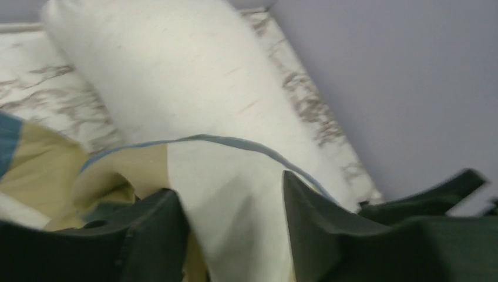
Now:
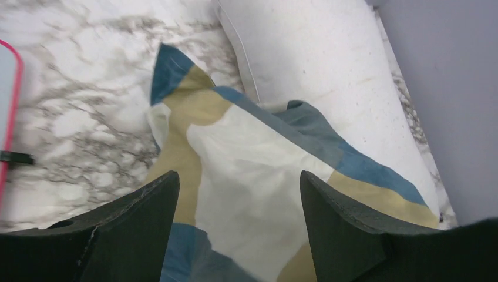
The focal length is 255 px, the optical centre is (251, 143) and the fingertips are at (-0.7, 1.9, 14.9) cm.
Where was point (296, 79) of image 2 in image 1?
[166, 124]
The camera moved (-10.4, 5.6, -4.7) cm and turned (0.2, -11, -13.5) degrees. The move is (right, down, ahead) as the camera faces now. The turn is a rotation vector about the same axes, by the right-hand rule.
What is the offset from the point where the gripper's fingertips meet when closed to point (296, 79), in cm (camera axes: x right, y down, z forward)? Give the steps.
Match in image 1: (166, 124)
Lens distortion: small
With the camera's turn undone = (166, 124) rotated by (-0.2, 11, 13.5) degrees = (224, 113)
Parallax in x = 224 - 296 = -72 px
Pixels from centre = 224 - 251 = -27 px
Depth = (focal length * move right - pixels from centre * move ahead) / parallax = (255 * (-10.4) - (-27) * (-4.7)) / (-72) = (-2652 - 126.9) / (-72) = -2778.9 / (-72) = 38.6 cm
Right of the camera = (x - centre x) * depth / focal length = (296 - 251) * 38.6 / 255 = 6.8 cm
Down from the camera = (y - centre y) * depth / focal length = (79 - 143) * 38.6 / 255 = -9.7 cm
From the fingertips = (right, down, depth) - fingertips = (6.8, -9.7, 38.6) - (-0.7, 1.9, 14.9) = (7.5, -11.6, 23.7) cm
Is that point where the fingertips would close? no
